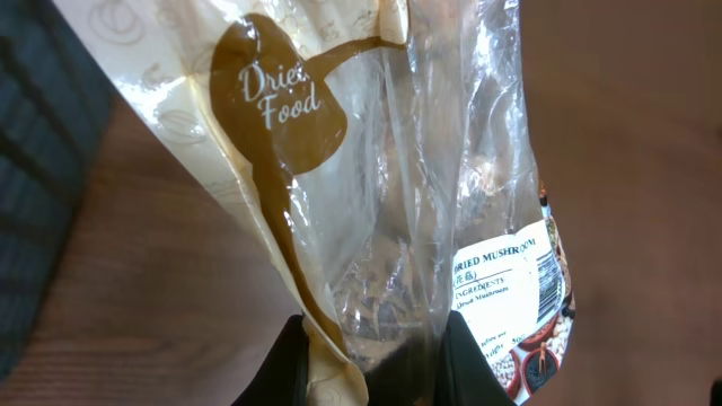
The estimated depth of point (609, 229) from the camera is sixty-five centimetres.
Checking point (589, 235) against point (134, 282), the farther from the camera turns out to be point (589, 235).
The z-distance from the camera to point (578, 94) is seventy-two centimetres.
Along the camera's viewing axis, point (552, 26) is sixty-one centimetres out.
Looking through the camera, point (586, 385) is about fifty-four centimetres away.
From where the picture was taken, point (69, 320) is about thirty-four centimetres away.
